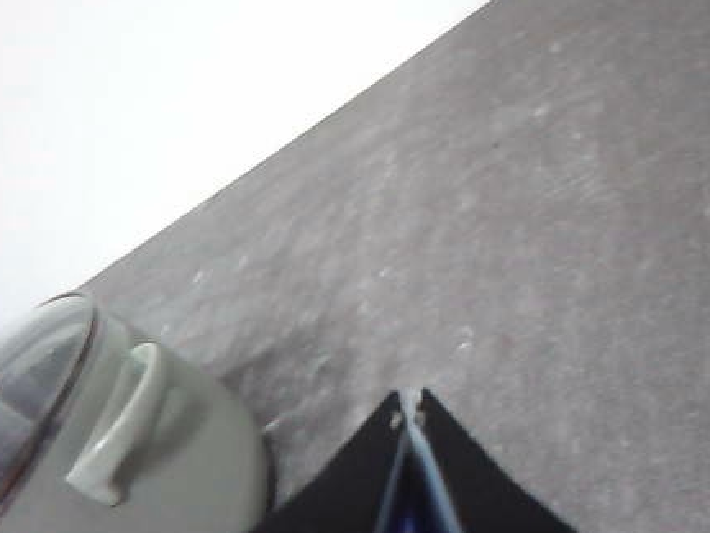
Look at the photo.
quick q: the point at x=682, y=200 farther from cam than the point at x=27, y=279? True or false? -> False
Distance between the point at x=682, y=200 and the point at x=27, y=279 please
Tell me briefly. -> Around 99.6cm, point to point.
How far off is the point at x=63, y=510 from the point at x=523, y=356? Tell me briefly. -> Around 21.3cm.
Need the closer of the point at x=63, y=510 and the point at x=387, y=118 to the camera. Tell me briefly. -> Should be the point at x=63, y=510.
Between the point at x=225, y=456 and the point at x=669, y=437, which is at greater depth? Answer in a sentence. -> The point at x=225, y=456 is farther.
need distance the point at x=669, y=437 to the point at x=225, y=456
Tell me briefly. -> Estimated: 21.6cm.
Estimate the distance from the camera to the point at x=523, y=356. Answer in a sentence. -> It's about 35.6cm away.
